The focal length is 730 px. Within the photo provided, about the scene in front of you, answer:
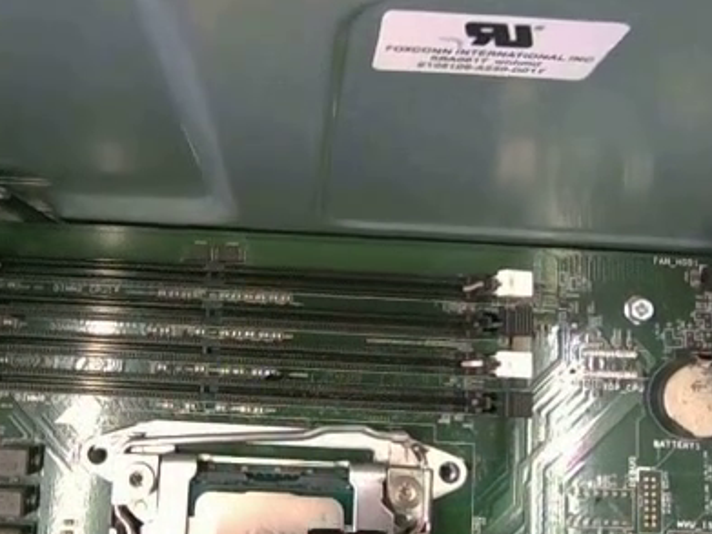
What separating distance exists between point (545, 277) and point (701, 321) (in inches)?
1.79

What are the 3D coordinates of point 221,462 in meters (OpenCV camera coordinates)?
(-0.035, 0.051, 0.185)

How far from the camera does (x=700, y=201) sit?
16.6 centimetres

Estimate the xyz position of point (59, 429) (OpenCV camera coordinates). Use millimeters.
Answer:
(-80, 43, 187)

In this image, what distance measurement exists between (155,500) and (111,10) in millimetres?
134

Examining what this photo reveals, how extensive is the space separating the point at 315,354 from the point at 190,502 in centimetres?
5.0

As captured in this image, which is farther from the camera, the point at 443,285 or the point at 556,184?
the point at 443,285

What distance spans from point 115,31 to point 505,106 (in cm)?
5.9

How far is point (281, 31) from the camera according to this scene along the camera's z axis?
0.094m

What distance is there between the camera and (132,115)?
128mm

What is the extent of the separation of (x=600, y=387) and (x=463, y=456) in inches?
1.67

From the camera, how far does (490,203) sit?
0.173 metres

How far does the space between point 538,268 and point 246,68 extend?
0.125m

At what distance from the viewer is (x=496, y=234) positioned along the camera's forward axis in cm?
19.9

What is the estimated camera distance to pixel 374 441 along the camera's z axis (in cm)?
19.2

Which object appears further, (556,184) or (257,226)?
(257,226)

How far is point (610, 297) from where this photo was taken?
207 millimetres

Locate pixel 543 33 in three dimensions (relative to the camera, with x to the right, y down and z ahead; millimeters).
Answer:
(23, -29, 92)

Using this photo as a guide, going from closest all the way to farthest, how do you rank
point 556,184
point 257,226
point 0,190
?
point 556,184 < point 0,190 < point 257,226

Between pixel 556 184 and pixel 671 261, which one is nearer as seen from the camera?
pixel 556 184

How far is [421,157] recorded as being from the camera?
14.1 centimetres

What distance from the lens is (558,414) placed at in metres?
0.200

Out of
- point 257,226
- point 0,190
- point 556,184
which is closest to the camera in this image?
point 556,184
